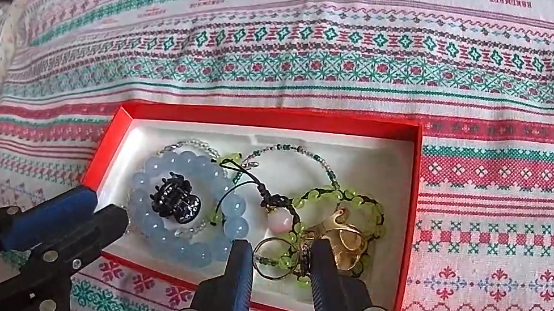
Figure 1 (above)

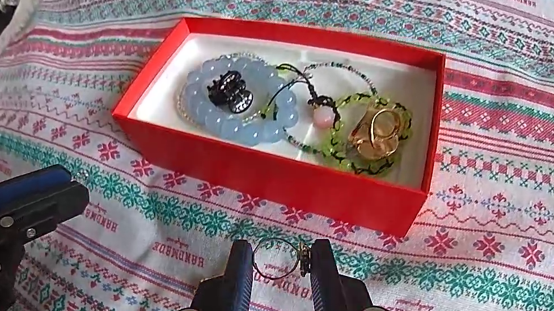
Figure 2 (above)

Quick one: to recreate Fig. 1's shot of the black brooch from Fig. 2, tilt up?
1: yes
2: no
1
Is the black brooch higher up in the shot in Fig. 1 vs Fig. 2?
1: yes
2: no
2
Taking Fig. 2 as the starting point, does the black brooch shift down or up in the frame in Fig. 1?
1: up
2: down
2
